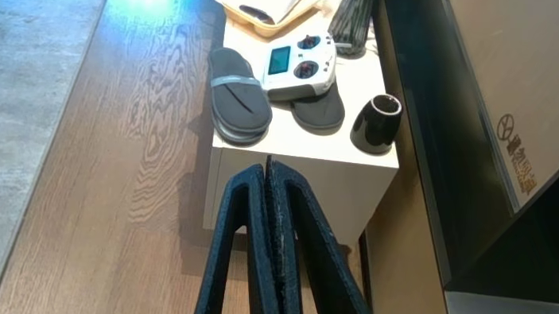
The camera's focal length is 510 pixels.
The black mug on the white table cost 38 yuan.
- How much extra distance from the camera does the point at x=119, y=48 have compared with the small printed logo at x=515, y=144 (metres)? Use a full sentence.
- Relative to the camera, the point at x=119, y=48 is deeper than the small printed logo at x=515, y=144 by 0.944 m.
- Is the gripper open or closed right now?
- Closed
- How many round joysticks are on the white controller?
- Two
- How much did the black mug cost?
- 38 yuan
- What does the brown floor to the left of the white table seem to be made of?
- Wood or wood-look planks
